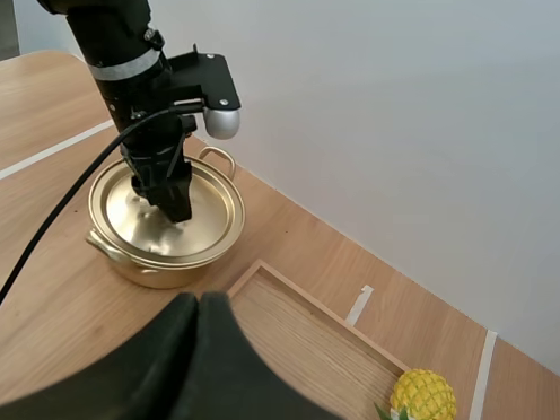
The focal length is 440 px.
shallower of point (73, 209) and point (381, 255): point (73, 209)
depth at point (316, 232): 0.629 m
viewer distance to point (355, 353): 0.499 m
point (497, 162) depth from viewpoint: 0.484 m
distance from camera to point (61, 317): 0.427 m
